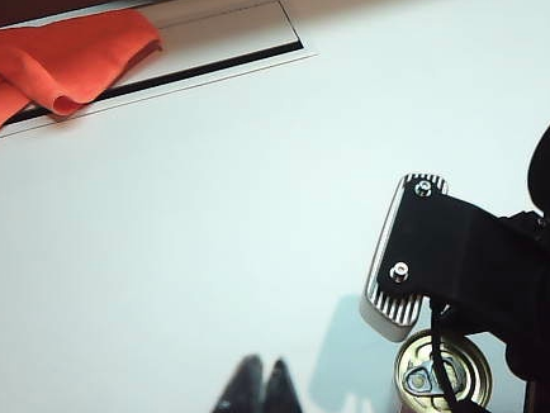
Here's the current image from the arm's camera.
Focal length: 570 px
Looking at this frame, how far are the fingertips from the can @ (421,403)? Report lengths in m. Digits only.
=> 0.255
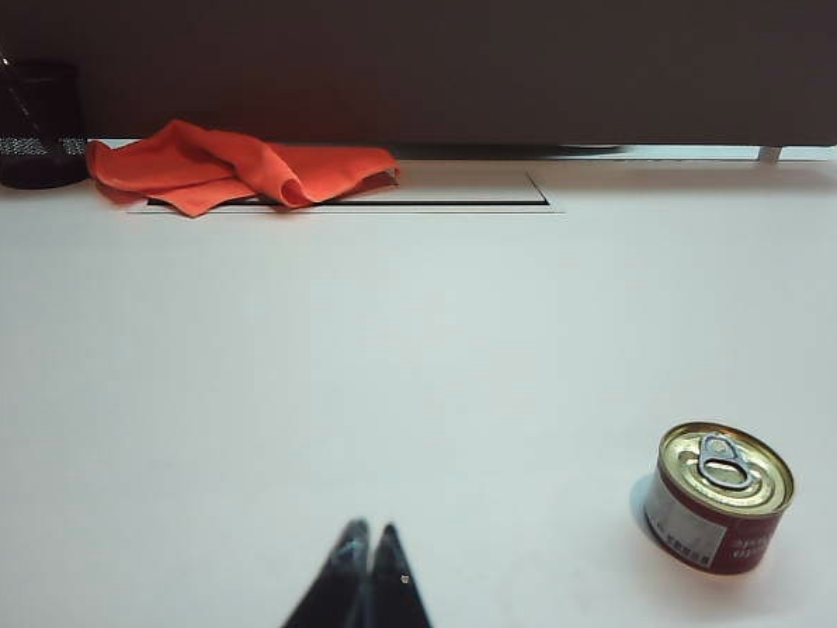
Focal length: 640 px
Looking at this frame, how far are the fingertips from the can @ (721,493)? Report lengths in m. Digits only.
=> 0.213
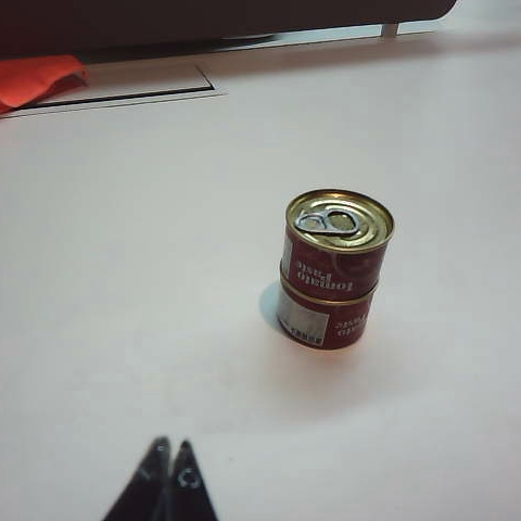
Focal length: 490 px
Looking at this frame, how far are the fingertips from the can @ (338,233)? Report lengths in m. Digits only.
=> 0.172
